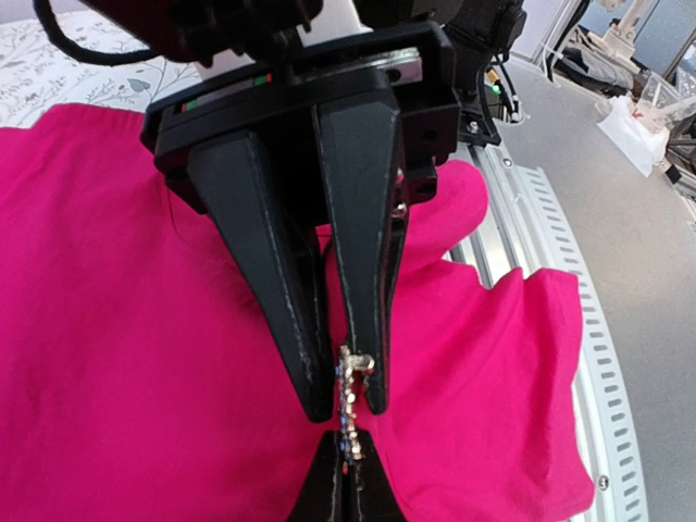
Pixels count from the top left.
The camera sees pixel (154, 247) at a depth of 19.2 cm.
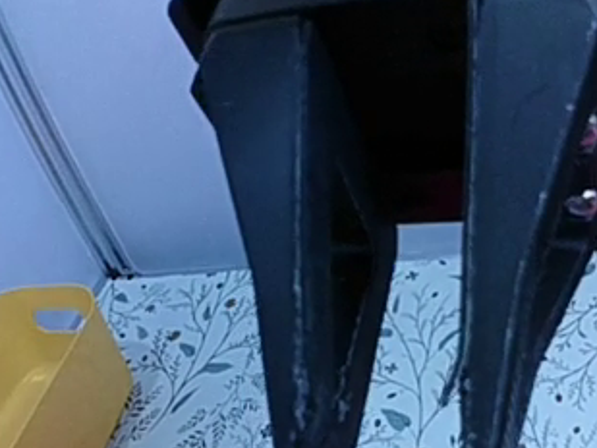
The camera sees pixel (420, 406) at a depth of 54.0 cm.
